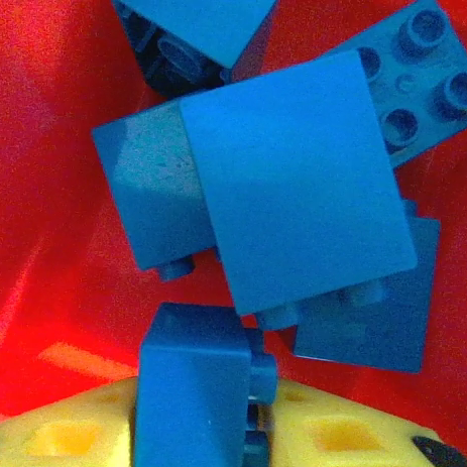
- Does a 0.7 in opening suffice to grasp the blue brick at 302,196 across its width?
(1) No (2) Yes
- 1
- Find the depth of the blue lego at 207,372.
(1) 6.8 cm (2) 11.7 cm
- 1
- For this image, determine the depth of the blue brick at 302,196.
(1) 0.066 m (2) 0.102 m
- 1
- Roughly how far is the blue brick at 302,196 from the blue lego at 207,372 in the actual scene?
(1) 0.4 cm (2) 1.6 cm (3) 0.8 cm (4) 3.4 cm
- 4
